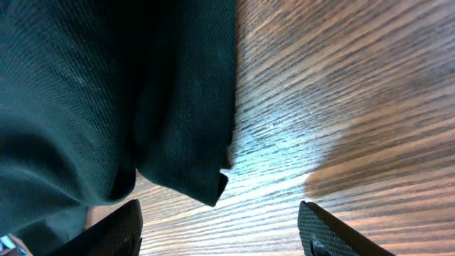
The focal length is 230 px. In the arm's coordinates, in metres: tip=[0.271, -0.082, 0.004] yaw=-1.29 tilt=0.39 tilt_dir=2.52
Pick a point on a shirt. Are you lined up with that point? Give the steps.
Shirt: pixel (213, 186)
Going straight down, the gripper lands at: (237, 179)
Gap right in the image ≈ -0.008 m
Gap up in the image ≈ 0.001 m
Image right, in the arm's axes = (cos(yaw), sin(yaw)) = (cos(-1.29), sin(-1.29)) = (0.277, -0.961)
Image up, in the arm's axes = (-sin(yaw), cos(yaw)) = (0.961, 0.277)
Move = gap right * image right + gap up * image up = -0.008 * (0.277, -0.961) + 0.001 * (0.961, 0.277) = (-0.001, 0.008) m
Goal = tip + move = (0.271, -0.082) + (-0.001, 0.008) = (0.270, -0.074) m
Distance to move = sqrt((-0.001)^2 + 0.008^2) = 0.008 m
Lined up (within 0.02 m)? 0.008 < 0.02, so yes
